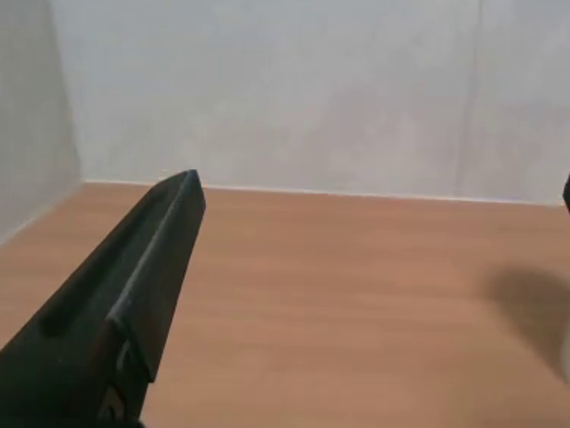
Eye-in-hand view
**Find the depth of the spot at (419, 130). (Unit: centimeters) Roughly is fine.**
96 cm

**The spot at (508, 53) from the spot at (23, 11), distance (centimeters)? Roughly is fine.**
86 cm

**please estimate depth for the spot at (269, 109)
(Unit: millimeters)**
986 mm

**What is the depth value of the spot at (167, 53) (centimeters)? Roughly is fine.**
97 cm

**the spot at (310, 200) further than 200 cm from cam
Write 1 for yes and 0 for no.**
0

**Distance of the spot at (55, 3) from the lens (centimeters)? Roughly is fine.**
95 cm

